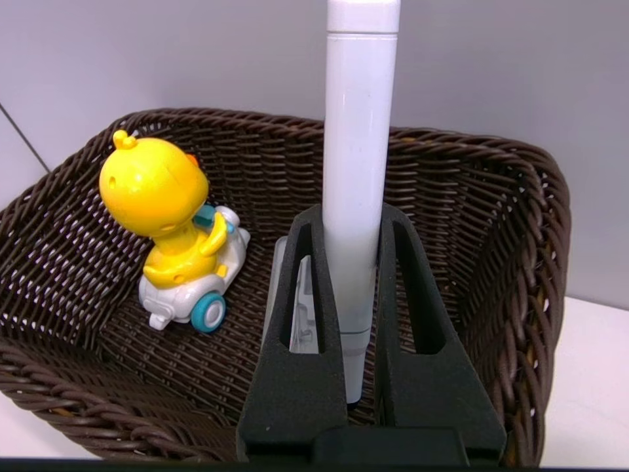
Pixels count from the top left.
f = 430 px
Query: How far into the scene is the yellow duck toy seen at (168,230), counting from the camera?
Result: The camera is 23.6 cm from the yellow duck toy seen at (168,230).
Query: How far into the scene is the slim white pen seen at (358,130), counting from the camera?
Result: The camera is 10.9 cm from the slim white pen seen at (358,130).
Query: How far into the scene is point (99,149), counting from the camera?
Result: The camera is 29.6 cm from point (99,149).
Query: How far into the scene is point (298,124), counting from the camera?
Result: The camera is 26.0 cm from point (298,124).
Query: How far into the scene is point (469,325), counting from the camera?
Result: The camera is 22.8 cm from point (469,325).
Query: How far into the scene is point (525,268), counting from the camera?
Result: The camera is 16.0 cm from point (525,268).
